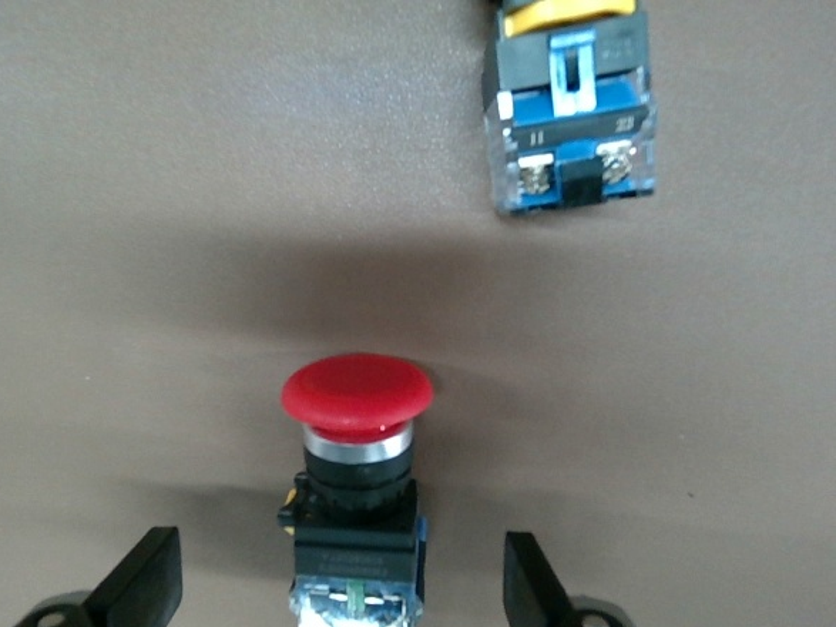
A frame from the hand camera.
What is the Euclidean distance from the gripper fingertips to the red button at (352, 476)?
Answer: 0.038 m
